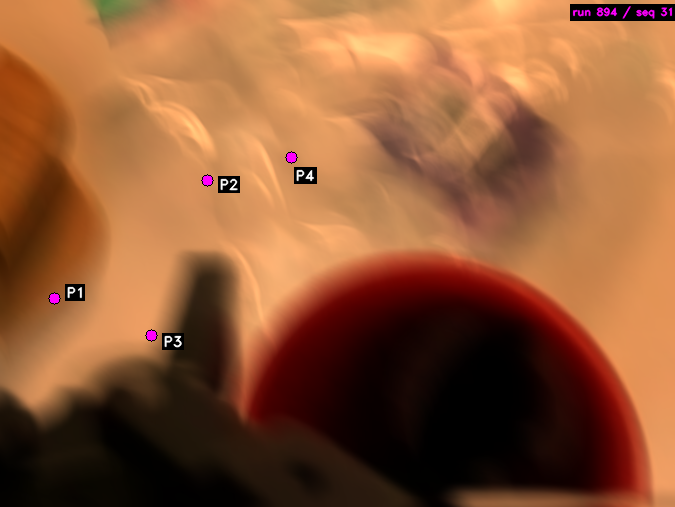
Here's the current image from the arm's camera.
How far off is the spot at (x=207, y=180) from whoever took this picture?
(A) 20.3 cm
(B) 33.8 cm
B
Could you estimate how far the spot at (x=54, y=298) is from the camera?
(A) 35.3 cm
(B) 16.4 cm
A
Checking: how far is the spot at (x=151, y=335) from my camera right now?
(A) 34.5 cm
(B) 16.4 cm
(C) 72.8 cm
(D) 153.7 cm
A
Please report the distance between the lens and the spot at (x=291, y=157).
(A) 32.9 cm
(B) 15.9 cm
A
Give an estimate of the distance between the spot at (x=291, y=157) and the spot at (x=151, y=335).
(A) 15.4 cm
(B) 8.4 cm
B
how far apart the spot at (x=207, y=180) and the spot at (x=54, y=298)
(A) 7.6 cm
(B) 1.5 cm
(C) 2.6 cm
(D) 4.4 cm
A
